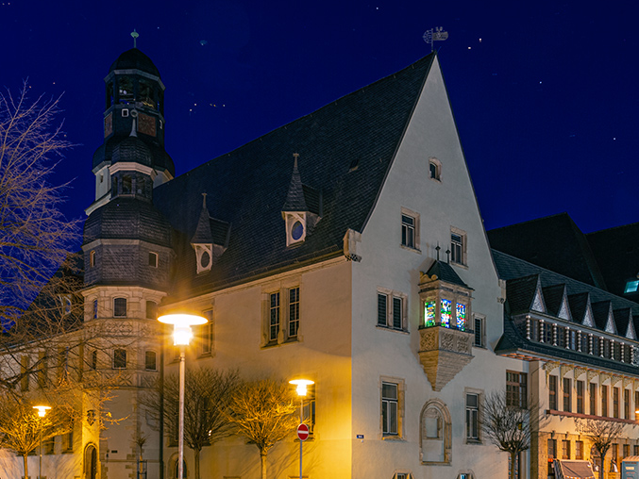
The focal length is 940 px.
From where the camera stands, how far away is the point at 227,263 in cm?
4596

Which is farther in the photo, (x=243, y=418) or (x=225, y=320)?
(x=225, y=320)

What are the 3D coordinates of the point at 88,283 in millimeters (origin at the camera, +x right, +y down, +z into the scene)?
(-11733, 2229, 48479)

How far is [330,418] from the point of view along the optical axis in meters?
37.9

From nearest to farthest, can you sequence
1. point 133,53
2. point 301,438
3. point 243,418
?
point 301,438 → point 243,418 → point 133,53

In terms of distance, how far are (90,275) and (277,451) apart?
1483 cm

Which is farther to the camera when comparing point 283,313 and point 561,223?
point 561,223

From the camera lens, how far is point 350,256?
37.9m

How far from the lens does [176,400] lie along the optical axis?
42912 millimetres

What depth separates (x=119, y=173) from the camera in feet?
163

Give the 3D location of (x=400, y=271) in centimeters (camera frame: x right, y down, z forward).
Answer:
(353, 138, 4059)

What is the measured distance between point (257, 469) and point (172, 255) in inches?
547

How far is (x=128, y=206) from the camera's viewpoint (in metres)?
48.7

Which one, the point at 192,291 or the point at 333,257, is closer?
the point at 333,257

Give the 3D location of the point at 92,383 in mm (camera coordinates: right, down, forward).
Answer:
(-7259, 4623, 30636)

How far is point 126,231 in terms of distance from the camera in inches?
1900

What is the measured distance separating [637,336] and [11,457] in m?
40.5

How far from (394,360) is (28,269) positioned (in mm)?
21685

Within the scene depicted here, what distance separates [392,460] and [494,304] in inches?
433

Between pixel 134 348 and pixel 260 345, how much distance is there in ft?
23.9

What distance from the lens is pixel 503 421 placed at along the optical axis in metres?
41.8

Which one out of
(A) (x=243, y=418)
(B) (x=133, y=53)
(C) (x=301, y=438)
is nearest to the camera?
(C) (x=301, y=438)

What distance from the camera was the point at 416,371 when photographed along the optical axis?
1595 inches
